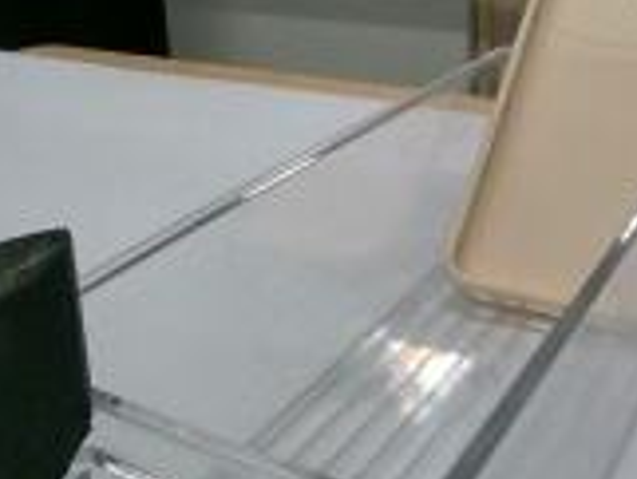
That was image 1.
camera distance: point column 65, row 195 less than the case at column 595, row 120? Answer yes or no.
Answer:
no
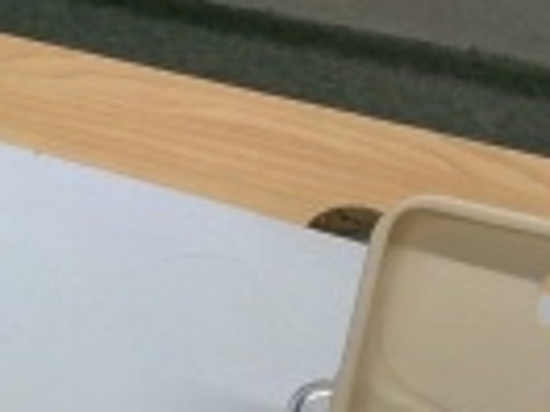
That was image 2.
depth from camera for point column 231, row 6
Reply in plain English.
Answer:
The depth is 156.4 cm.
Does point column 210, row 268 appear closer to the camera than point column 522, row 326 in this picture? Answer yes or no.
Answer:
no
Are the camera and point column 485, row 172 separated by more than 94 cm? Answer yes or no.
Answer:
no
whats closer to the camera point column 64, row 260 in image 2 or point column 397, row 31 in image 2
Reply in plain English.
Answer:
Point column 64, row 260 in image 2.
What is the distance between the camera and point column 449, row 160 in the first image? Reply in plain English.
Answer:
The depth is 32.7 cm.
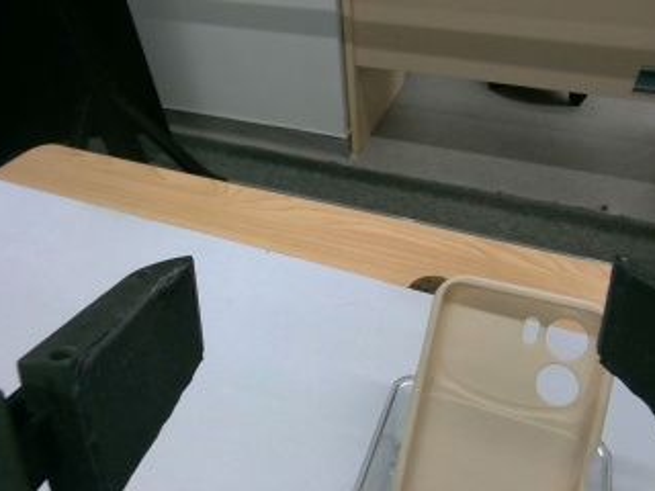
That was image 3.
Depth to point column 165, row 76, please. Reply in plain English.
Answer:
That's 169.9 cm.
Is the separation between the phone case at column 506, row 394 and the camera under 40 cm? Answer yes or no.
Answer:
yes
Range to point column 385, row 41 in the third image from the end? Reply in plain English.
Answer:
Its depth is about 168.8 cm.
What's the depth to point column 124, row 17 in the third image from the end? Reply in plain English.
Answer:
Estimated at 169.4 cm.
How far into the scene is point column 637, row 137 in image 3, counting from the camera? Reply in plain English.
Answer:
I'd estimate 155.5 cm.
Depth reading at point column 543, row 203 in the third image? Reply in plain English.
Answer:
Roughly 135.6 cm.
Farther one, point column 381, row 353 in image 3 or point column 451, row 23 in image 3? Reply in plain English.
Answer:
Point column 451, row 23 in image 3 sits farther back.
